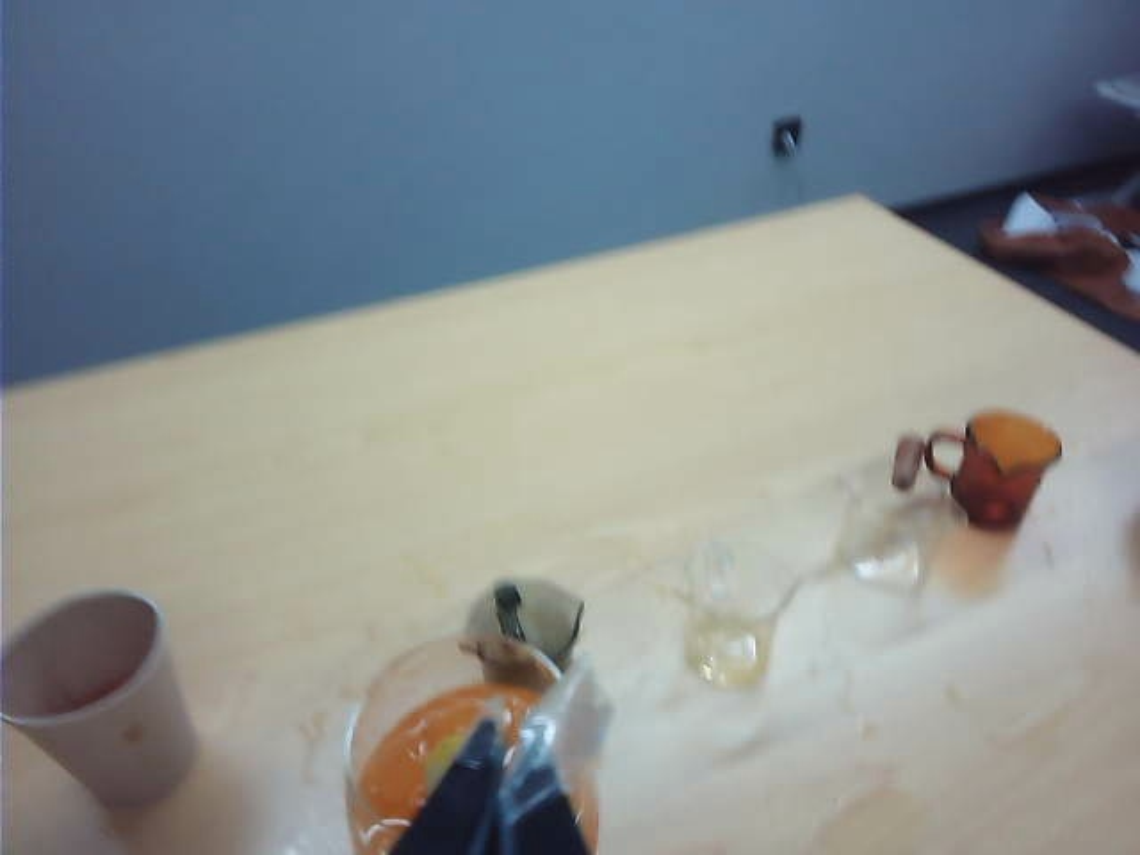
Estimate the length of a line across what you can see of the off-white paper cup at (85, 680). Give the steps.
Physical size ≈ 10.5 cm
Edges: (64, 603), (120, 806)
Apparent size = √((120 − 64)² + (806 − 603)²) = 211 px
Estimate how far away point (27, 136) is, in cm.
149.1
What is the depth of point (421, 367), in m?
0.710
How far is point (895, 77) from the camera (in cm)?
233.7
